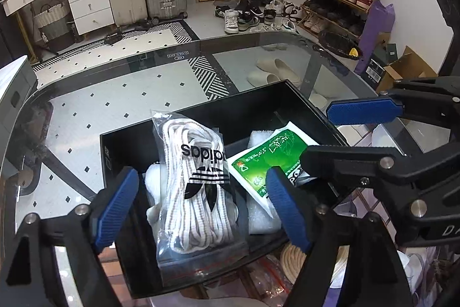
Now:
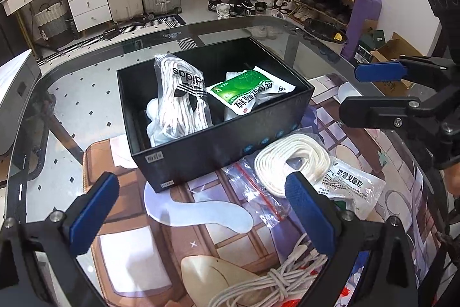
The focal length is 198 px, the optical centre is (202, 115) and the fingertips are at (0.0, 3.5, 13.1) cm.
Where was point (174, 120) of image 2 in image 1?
[185, 230]
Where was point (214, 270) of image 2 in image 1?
out of view
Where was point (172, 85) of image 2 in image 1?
[182, 174]
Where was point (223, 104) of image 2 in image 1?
[252, 197]
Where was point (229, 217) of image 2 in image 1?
out of view
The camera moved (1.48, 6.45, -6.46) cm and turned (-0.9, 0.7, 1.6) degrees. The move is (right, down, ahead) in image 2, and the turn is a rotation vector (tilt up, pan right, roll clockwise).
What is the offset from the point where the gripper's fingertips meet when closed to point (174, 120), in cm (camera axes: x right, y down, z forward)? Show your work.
Same point in image 1: (185, 230)
Lens distortion: too large to triangulate
Depth by eye ≈ 17.1 cm
Right of the camera = (x − centre x) × depth / focal length = (174 − 202) × 17.1 / 198 = -2.4 cm
Down from the camera = (y − centre y) × depth / focal length = (120 − 115) × 17.1 / 198 = 0.4 cm
From the fingertips = (right, down, depth) − fingertips = (-2.4, 0.4, 17.1) − (0.0, 3.5, 13.1) = (-2.4, -3.1, 4.0) cm
Would closing now pinch that exact spot? no
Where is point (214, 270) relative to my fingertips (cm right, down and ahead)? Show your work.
Same point in image 1: out of view, so can't triangulate
Depth by eye ≈ 13.1 cm
Right of the camera ≈ 1.0 cm
Down from the camera ≈ 13.2 cm
From the fingertips = (right, down, depth) − fingertips = (1.0, 13.2, 13.1) − (0.0, 3.5, 13.1) = (1.0, 9.7, 0.0) cm
Would closing now pinch that exact spot? no
